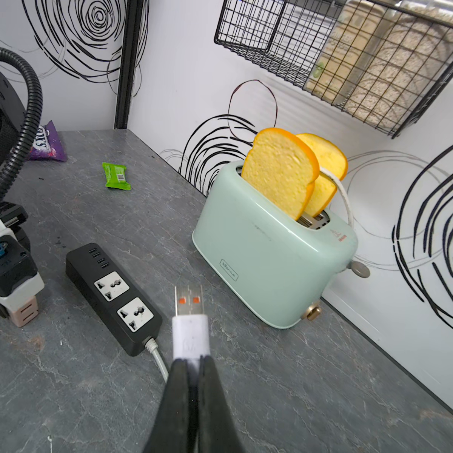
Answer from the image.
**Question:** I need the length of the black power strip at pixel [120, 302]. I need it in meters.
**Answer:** Roughly 0.158 m.

